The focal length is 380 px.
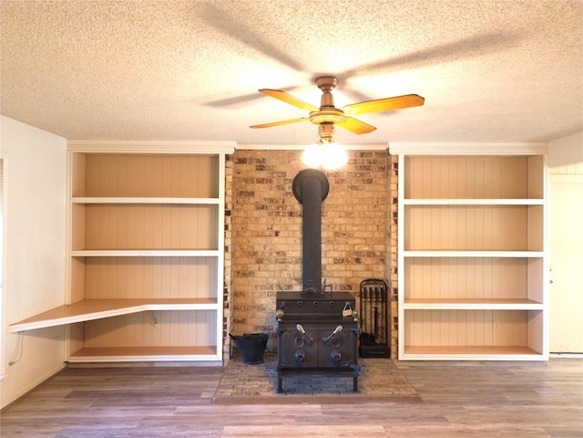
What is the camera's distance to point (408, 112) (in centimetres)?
295

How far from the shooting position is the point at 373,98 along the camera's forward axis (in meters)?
2.57

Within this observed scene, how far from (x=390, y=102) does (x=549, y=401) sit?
118 inches

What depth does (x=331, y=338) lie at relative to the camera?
340 centimetres

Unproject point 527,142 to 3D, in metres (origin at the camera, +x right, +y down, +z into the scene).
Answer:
(2.46, -0.79, 4.00)

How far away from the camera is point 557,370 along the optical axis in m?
3.93

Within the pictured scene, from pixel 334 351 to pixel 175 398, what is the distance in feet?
4.68

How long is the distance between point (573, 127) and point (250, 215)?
3171 mm

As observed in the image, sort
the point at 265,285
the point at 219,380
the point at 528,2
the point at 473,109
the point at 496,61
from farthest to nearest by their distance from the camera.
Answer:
the point at 265,285 > the point at 219,380 > the point at 473,109 > the point at 496,61 > the point at 528,2

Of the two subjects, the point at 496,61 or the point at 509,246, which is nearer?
the point at 496,61

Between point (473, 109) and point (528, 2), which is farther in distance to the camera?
point (473, 109)

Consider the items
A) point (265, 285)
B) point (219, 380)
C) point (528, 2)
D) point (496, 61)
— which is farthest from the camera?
point (265, 285)

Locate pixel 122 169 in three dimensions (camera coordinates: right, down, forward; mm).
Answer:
(-1918, -563, 4359)

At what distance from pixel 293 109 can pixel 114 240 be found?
2.70 meters

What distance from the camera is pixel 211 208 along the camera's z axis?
14.3 feet

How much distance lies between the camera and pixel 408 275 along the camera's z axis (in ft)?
14.3

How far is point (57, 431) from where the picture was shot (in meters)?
2.78

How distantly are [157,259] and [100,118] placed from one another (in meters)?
1.75

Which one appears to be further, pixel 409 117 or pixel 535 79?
pixel 409 117

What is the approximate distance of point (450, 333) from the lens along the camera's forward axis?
14.3 feet

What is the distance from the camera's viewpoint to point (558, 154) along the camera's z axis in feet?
12.7

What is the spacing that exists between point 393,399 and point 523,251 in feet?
7.69

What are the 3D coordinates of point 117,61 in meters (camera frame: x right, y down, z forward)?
(-0.92, -0.83, 2.03)
